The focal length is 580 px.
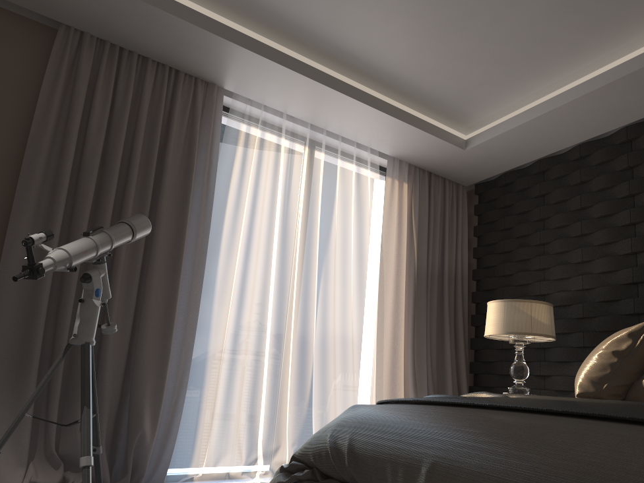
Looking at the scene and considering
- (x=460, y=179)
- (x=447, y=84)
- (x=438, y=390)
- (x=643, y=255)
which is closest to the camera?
(x=643, y=255)

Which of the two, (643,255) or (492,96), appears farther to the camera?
(492,96)

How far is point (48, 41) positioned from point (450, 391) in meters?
3.64

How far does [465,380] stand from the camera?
4730mm

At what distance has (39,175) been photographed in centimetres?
325

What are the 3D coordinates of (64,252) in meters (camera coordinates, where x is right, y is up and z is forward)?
(-1.04, -0.04, 2.51)

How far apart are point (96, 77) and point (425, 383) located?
10.2 ft

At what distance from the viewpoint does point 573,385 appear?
151 inches

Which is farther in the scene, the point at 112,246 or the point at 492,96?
the point at 492,96

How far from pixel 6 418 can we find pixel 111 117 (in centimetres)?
169

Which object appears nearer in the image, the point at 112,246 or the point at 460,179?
the point at 112,246

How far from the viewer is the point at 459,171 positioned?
4.96 m

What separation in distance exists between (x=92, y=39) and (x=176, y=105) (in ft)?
1.86

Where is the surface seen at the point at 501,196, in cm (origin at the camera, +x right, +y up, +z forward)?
(154, 39, 488)

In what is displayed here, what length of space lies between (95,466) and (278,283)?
165cm

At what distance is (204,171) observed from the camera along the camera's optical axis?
12.4 feet

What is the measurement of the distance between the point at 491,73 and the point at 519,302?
1.51m

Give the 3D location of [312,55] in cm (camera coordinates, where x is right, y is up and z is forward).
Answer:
(-6, 120, 378)

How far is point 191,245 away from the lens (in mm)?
3641

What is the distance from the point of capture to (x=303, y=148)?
4.29 m

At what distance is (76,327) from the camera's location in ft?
8.70

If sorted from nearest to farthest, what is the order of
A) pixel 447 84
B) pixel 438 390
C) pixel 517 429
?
pixel 517 429 < pixel 447 84 < pixel 438 390

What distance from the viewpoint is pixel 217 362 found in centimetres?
367
